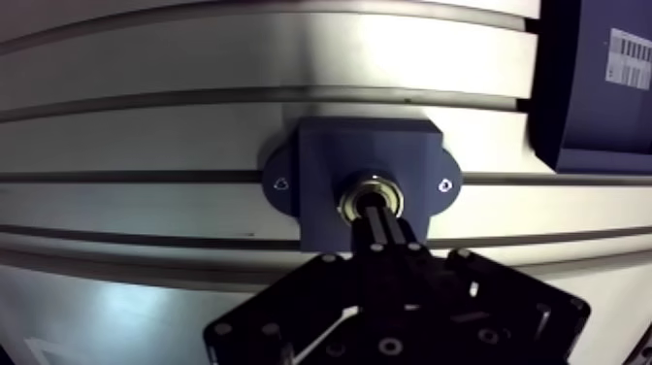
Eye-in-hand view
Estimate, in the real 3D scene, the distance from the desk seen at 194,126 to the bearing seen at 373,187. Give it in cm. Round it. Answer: That's roughly 11 centimeters.
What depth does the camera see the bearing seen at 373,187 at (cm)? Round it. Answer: About 19 centimeters from the camera.
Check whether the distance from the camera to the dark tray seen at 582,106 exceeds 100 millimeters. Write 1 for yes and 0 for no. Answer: 1
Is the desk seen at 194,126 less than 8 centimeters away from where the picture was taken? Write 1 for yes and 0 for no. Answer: 0
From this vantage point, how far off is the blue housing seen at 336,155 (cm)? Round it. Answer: Its depth is about 19 centimeters.
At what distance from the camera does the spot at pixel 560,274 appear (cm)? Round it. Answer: Maybe 25 centimeters.
